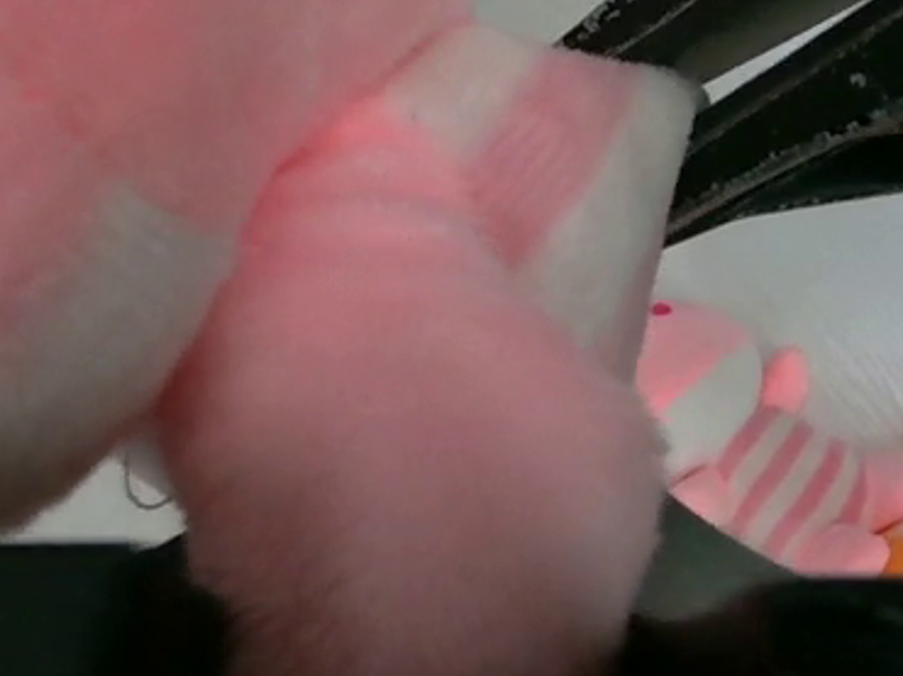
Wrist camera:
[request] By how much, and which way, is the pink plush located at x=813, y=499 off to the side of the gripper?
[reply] right: 164 millimetres
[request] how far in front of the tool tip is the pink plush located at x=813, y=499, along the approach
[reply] 120 millimetres
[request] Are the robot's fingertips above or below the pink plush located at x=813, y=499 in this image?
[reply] above
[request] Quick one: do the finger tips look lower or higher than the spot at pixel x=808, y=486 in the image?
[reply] higher
